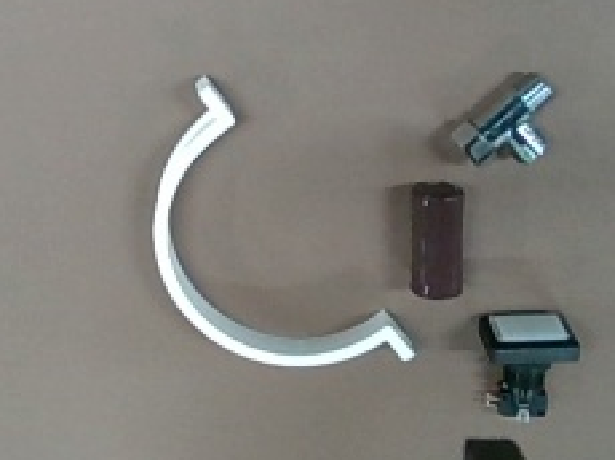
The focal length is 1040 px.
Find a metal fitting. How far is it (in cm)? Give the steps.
Pixel: (501, 132)
Endpoints: (476, 163), (552, 91)
Apparent span = √((552 − 476)² + (163 − 91)²) = 105 px
Physical span ≈ 5.7 cm
Distance = focal length × physical span / apparent span = 1040 × 5.7 / 105 = 56.5 cm
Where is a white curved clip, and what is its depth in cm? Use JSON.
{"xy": [378, 332], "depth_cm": 59.2}
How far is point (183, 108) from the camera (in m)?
0.585
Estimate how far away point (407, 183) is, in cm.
59.5
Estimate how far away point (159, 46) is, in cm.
57.7
